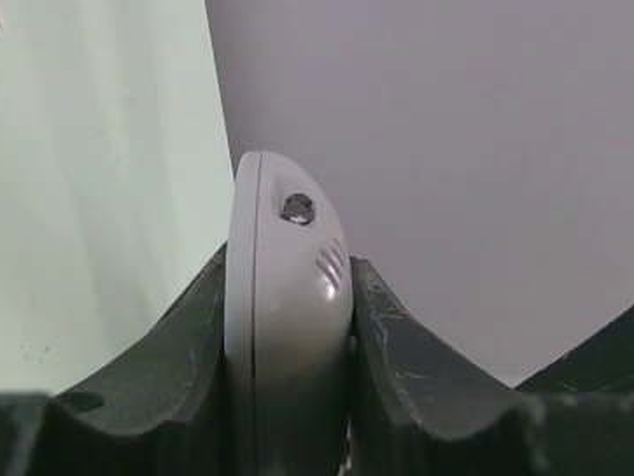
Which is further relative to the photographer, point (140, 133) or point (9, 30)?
point (140, 133)

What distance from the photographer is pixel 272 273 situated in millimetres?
101

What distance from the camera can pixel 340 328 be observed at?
107 millimetres

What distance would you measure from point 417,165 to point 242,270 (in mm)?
715

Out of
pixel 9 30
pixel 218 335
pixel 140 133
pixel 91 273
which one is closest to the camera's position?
pixel 218 335

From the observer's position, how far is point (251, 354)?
0.100 metres

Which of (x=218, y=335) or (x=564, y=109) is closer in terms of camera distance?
(x=218, y=335)

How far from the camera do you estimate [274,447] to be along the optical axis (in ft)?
0.351

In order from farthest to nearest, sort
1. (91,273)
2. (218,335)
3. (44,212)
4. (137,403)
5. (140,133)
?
(140,133), (91,273), (44,212), (218,335), (137,403)

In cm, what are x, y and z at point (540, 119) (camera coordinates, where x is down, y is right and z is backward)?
(-13.1, 24.7, -75.3)

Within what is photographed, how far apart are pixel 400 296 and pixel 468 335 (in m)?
0.097

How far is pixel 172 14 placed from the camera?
617 mm

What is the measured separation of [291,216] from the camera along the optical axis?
0.113 metres

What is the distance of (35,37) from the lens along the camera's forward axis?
0.408m

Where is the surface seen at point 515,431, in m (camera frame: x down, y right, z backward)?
(0.011, 0.011, -0.041)

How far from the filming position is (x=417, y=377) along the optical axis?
0.087 metres

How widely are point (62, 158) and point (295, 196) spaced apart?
359 mm

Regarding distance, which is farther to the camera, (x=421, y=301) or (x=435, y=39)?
(x=421, y=301)

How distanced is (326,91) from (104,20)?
34.3 centimetres

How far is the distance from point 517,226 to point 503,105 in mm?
144

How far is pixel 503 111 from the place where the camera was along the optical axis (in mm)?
757

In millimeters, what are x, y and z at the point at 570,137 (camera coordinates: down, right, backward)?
(-112, 280, -754)

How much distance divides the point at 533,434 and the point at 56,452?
0.027 meters
